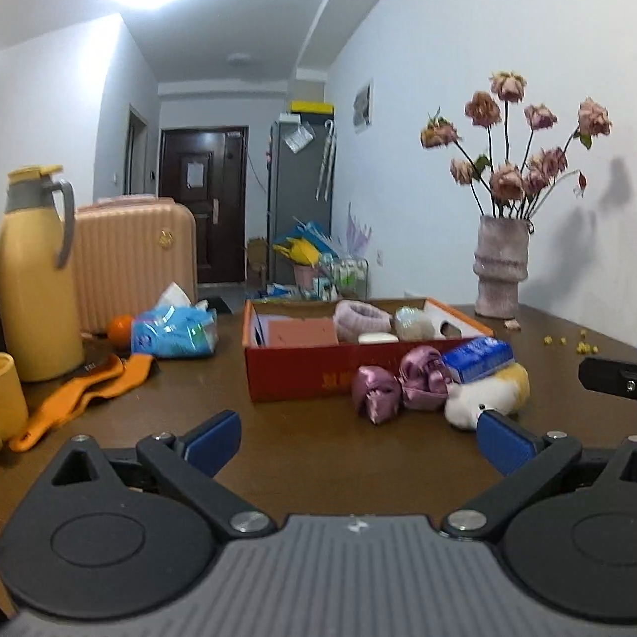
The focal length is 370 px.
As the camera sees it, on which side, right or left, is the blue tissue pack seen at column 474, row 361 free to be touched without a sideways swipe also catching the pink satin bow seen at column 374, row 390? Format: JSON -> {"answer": "right"}
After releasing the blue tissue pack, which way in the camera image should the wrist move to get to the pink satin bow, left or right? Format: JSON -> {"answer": "left"}
